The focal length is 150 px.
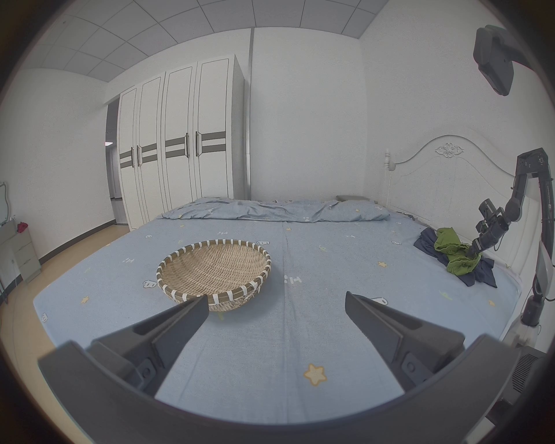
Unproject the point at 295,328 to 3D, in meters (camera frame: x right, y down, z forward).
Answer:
(0.036, 0.208, 0.254)

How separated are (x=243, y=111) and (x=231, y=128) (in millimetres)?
600

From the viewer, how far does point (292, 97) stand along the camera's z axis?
4.973ft

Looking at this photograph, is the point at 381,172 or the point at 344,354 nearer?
the point at 344,354

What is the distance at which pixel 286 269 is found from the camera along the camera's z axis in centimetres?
43.9

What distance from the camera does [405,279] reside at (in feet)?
1.174

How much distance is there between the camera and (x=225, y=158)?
1280mm

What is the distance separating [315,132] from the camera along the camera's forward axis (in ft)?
5.440

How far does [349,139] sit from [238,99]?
1.425 m

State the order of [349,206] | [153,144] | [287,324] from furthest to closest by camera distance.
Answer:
[153,144]
[349,206]
[287,324]

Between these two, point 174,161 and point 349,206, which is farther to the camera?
point 174,161

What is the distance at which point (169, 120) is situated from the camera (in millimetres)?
1115

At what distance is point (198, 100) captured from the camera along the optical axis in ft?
3.530

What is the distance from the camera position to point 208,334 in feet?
0.746

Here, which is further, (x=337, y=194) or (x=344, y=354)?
(x=337, y=194)

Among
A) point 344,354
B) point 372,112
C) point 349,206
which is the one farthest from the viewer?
point 372,112

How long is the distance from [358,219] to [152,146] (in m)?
2.021

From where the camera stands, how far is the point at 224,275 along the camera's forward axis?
15.79 inches

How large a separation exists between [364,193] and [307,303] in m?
1.987

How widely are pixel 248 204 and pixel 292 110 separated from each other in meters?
1.425

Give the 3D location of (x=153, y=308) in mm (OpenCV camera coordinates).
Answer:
(-291, 202, 257)

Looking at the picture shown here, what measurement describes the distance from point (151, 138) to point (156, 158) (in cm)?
23.6

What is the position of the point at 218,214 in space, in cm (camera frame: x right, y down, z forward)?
(-36.8, -4.7, 90.3)
